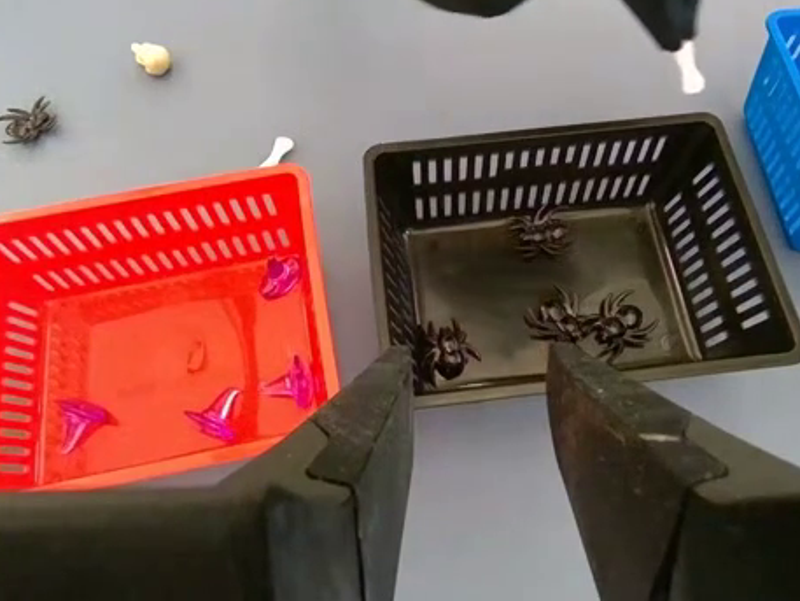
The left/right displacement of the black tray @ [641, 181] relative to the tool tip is nine centimetres right.
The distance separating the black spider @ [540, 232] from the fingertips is eighteen centimetres.
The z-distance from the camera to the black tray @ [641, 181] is twenty-seven centimetres.
